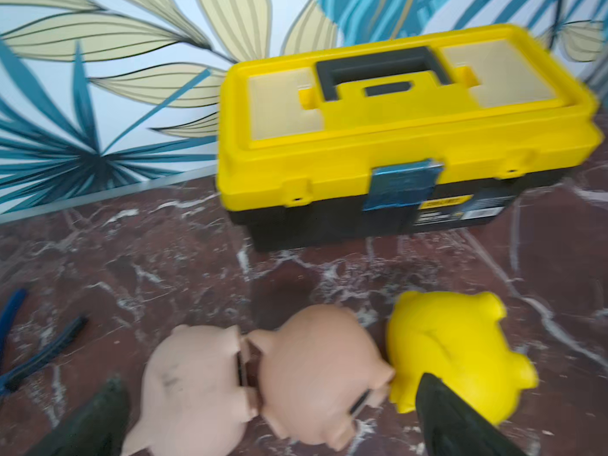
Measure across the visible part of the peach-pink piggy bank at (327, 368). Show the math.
True span ≈ 11.6 cm
Endpoints: (262, 414), (371, 338)
Apparent span = √((371 − 262)² + (414 − 338)²) = 133 px
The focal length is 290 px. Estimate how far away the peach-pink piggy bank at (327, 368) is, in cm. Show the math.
Distance = focal length × true span ÷ apparent span = 290 × 11.6 ÷ 133 = 25.3 cm
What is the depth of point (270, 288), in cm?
38.4
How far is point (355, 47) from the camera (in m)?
0.329
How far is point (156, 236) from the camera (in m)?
0.443
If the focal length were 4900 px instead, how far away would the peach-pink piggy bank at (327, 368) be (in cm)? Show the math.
Distance = focal length × true span ÷ apparent span = 4900 × 11.6 ÷ 133 = 427.4 cm
